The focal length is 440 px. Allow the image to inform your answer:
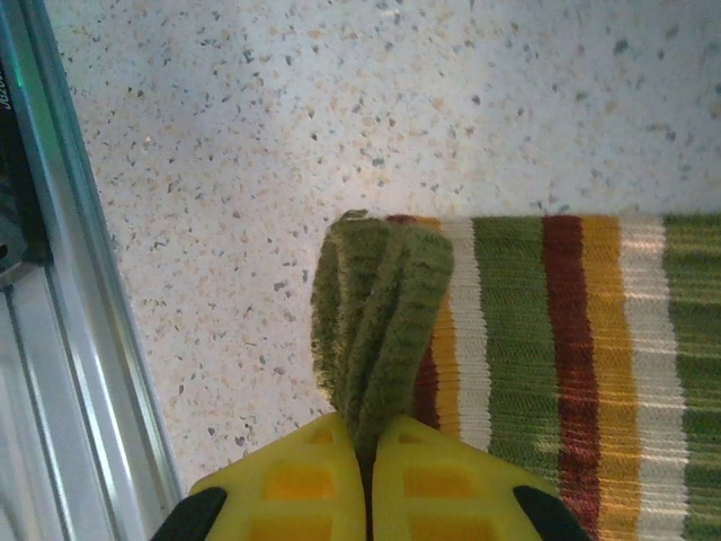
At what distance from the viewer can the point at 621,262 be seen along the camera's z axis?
115mm

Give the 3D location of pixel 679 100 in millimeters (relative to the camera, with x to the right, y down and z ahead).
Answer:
(83, -46, 114)

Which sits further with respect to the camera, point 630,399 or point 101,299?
point 101,299

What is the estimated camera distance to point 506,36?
0.130 metres

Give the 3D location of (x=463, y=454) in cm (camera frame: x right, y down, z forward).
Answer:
(1.7, 2.9, 7.2)

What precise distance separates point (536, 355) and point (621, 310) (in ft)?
0.080

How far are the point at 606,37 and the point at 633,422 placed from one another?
0.104 meters

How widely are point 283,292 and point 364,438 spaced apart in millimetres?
84

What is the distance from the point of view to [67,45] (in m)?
0.198

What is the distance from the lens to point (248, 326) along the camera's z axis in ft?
0.521

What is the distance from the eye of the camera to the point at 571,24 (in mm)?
124

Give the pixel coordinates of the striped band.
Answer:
[563,338]

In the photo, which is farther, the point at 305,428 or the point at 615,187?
the point at 615,187

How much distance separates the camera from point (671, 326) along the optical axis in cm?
11.0

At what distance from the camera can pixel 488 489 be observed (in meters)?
0.062

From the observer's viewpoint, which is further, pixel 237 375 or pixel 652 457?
pixel 237 375

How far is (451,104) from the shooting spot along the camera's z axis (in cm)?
13.6

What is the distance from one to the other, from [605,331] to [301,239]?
0.097 metres
